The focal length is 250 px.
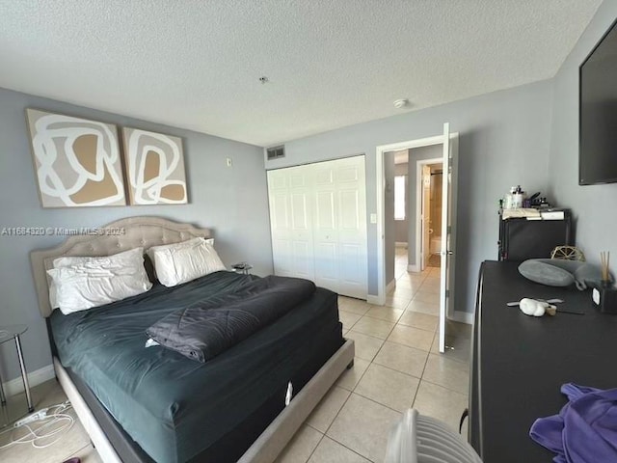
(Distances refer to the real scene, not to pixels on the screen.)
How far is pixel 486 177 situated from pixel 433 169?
365 centimetres

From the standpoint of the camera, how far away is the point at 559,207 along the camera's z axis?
1.97m

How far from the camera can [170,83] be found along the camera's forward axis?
2.03 m

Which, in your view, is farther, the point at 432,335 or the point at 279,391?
the point at 432,335

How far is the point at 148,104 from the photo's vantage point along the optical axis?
2396mm

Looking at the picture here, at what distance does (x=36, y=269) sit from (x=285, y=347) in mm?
2237

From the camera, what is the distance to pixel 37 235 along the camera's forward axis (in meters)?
2.14

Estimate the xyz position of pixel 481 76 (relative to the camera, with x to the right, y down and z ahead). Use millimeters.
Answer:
(1483, -1326, 2154)

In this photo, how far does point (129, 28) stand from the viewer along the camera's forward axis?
4.66ft

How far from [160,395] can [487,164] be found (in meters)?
3.22

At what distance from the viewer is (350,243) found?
3.62m

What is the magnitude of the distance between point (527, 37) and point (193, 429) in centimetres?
291

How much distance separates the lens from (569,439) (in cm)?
51

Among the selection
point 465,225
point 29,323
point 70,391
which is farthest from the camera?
point 465,225

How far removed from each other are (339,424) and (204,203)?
9.53 feet

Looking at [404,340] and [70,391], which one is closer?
[70,391]

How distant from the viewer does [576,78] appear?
1.70m

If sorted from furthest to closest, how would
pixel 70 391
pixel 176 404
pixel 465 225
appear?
pixel 465 225, pixel 70 391, pixel 176 404

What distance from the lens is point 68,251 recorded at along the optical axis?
2252mm

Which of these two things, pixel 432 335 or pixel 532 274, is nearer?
pixel 532 274

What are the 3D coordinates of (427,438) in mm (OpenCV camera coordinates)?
(180, 313, 380)

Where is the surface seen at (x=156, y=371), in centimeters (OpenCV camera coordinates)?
(-72, 67, 120)

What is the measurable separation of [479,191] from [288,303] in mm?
2322
